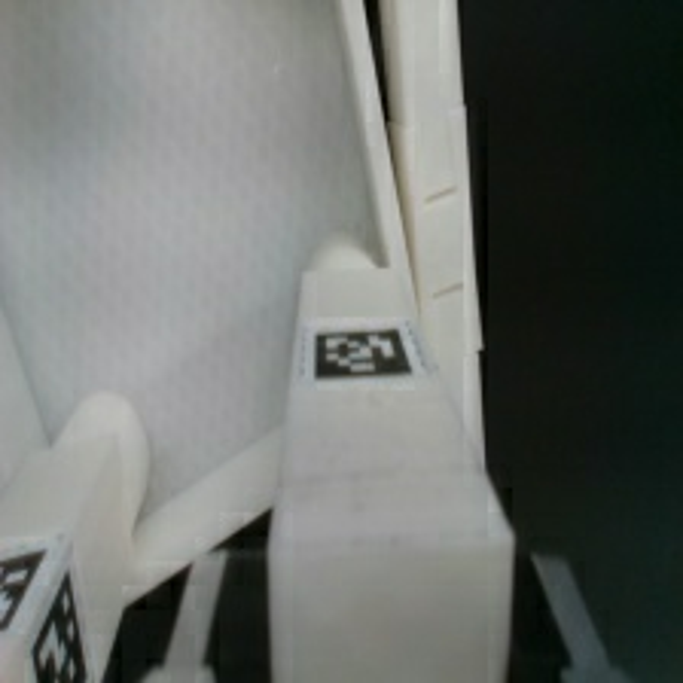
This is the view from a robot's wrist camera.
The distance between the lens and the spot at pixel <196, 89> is 18.0 cm.
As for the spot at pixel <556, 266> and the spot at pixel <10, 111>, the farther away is the spot at pixel <556, 266>.
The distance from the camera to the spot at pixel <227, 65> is 18.0 cm.
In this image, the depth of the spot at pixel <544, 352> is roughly 21.5 cm.
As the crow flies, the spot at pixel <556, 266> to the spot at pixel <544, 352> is 2.2 cm.
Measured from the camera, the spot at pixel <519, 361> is 21.4 cm away.
